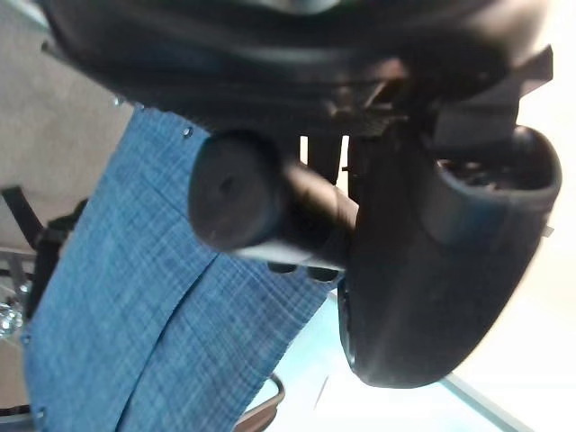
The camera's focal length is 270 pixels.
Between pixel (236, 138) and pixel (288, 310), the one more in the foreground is pixel (236, 138).
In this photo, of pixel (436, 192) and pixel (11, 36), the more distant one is pixel (11, 36).
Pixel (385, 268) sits 67 mm from the camera.
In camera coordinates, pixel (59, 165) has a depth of 666 mm.
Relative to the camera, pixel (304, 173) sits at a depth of 70 mm.
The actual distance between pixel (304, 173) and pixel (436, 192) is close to 31 mm.
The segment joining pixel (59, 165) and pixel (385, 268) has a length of 869 mm.
